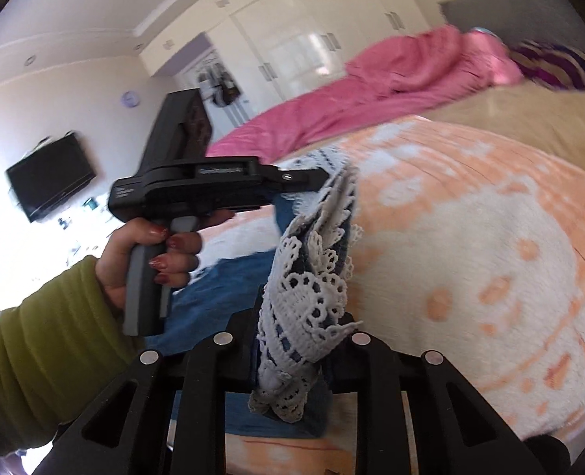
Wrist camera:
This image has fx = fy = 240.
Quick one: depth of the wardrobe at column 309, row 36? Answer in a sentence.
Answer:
The camera sees the wardrobe at column 309, row 36 at a depth of 197.9 centimetres.
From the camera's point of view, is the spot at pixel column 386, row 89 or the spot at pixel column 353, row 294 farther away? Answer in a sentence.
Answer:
Of the spot at pixel column 353, row 294 and the spot at pixel column 386, row 89, the more remote from the camera is the spot at pixel column 386, row 89.
